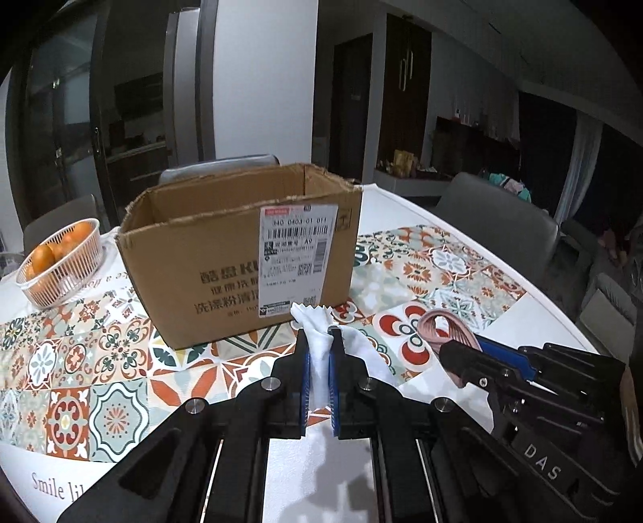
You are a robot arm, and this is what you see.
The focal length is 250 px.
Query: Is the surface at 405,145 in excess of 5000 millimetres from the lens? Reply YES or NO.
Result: NO.
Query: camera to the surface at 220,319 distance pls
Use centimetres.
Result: ~24 centimetres.
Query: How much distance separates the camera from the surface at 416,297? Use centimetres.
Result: ~34 centimetres.
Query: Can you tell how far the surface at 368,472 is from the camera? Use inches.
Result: ~6 inches.
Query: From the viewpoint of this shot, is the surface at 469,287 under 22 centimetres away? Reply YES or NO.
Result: NO.
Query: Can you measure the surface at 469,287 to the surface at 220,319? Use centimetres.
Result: ~38 centimetres.
